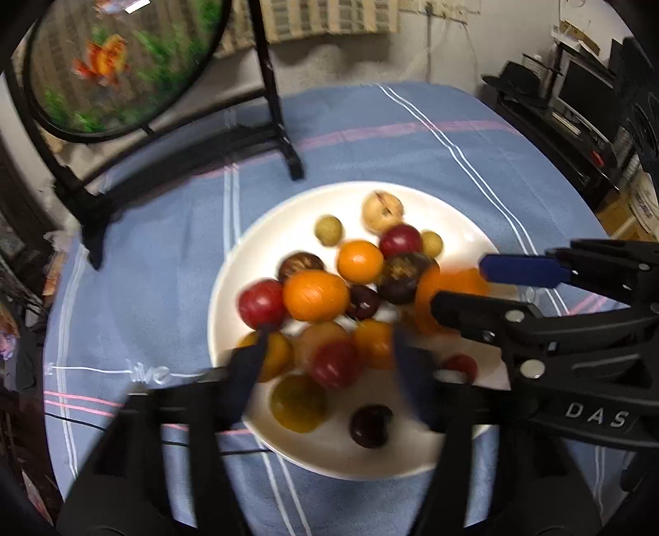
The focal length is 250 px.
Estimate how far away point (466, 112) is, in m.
0.357
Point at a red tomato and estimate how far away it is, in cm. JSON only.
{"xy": [337, 367], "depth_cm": 15.1}
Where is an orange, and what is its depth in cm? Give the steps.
Pixel: (314, 295)
Edge pixels: (283, 296), (349, 296)
Apparent span = 349 - 283 = 66 px
Real span: about 4.4 cm
Distance = focal length * real span / apparent span = 250 * 4.4 / 66 = 16.7 cm
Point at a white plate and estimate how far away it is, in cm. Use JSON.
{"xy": [328, 451], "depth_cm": 13.5}
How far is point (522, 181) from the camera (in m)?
0.265
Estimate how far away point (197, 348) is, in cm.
19.8
